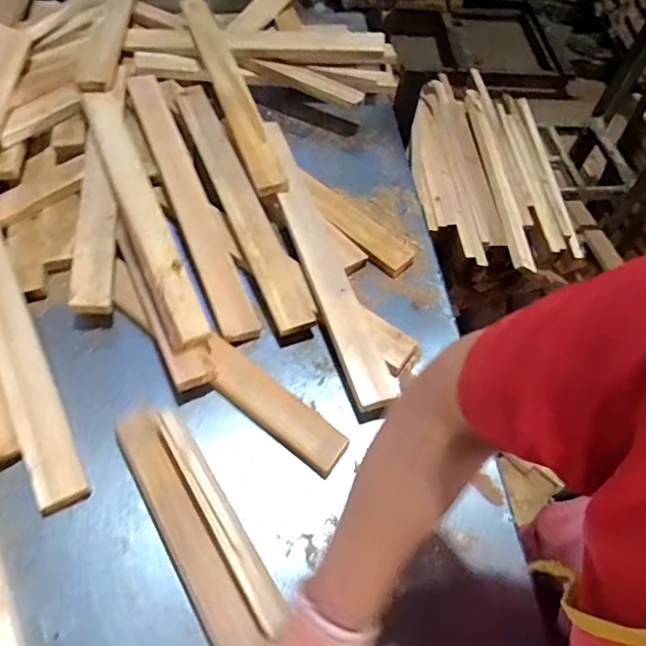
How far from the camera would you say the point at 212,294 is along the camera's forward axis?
69.9 centimetres

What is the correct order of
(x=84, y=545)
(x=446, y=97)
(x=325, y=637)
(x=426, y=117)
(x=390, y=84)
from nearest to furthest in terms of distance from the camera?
1. (x=325, y=637)
2. (x=84, y=545)
3. (x=390, y=84)
4. (x=426, y=117)
5. (x=446, y=97)

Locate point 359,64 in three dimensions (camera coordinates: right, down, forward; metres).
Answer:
(0.075, -0.531, 1.028)

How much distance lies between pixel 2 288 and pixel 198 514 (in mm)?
415

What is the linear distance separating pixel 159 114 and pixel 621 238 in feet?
4.273

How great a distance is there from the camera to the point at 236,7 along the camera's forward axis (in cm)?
127.6

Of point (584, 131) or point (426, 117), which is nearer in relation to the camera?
point (426, 117)

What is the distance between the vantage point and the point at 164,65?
0.945 metres

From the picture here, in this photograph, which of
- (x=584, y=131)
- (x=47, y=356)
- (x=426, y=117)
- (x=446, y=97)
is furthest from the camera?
(x=584, y=131)

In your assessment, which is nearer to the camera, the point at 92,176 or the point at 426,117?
the point at 92,176

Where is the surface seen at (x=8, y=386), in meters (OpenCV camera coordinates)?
(-0.372, 0.075, 0.593)

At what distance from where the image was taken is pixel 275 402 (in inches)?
23.94

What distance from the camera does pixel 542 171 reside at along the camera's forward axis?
124.8cm

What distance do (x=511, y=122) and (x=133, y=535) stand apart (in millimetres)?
1332

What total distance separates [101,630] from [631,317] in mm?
541

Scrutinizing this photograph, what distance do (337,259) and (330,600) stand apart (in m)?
0.479

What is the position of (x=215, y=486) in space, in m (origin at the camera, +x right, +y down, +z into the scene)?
(-0.116, 0.176, 0.538)

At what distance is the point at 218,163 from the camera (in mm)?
819

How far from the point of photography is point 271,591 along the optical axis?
1.584 ft

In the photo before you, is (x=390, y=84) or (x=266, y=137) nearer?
(x=266, y=137)

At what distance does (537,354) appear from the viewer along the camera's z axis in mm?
261

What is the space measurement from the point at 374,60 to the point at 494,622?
993mm

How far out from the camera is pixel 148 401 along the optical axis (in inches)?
24.27
